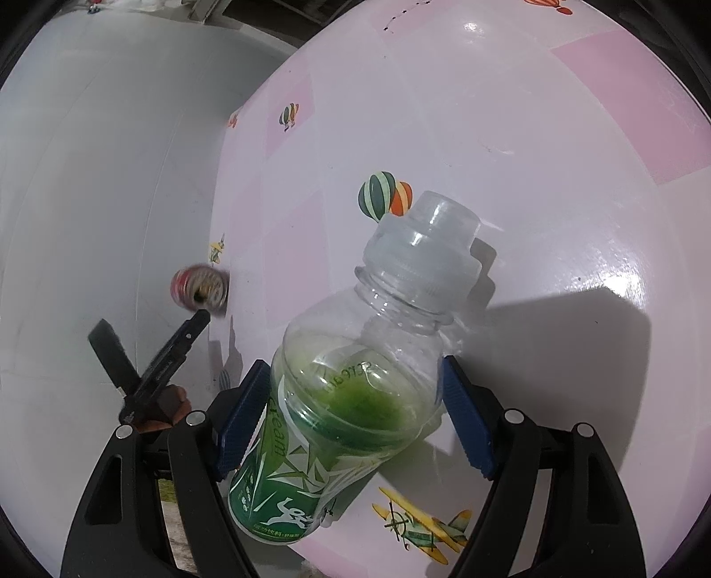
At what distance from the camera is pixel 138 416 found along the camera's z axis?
0.200m

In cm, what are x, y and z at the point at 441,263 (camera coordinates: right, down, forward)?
(3.3, -1.1, 9.7)

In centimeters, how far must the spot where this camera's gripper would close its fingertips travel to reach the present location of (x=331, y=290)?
7.5

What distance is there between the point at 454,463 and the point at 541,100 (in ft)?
0.641

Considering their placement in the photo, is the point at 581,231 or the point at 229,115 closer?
the point at 581,231

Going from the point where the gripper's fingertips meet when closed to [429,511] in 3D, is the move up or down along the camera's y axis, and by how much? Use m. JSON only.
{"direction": "down", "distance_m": 0.089}

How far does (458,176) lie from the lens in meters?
0.128

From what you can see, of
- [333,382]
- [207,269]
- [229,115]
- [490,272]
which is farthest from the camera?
[229,115]

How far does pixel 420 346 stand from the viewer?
4.07 inches

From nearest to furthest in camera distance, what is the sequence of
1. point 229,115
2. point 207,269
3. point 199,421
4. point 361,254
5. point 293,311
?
point 199,421 < point 361,254 < point 293,311 < point 207,269 < point 229,115

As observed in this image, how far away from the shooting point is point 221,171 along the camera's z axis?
18.26 inches

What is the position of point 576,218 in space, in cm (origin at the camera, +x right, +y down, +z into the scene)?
(9.6, -3.2, 8.4)

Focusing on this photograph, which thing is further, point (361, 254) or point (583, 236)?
point (361, 254)

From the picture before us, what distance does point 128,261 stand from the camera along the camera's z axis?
34.1cm

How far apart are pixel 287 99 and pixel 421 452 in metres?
0.406

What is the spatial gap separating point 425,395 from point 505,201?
0.095 meters

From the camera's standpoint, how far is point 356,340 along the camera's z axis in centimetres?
10.1

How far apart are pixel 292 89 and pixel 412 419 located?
1.294ft

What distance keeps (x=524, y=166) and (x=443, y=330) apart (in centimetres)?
9.1

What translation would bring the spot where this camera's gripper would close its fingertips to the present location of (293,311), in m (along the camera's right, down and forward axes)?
(-0.049, -0.022, 0.094)

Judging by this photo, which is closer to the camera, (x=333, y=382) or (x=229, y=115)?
(x=333, y=382)

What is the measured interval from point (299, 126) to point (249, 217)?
126mm

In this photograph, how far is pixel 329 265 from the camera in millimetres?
196

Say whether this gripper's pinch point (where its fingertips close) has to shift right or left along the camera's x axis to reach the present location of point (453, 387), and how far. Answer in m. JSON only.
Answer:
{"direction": "right", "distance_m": 0.038}

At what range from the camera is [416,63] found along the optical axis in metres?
0.149

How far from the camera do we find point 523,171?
0.102m

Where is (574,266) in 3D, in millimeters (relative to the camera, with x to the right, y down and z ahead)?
(93, -11, 85)
